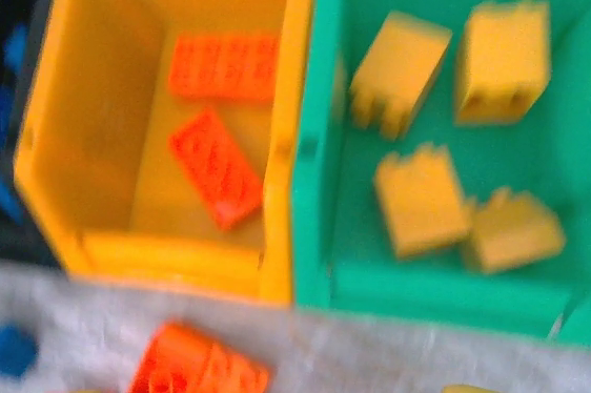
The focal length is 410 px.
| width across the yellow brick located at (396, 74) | 3.4 centimetres |
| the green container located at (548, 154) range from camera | 19.3 centimetres |
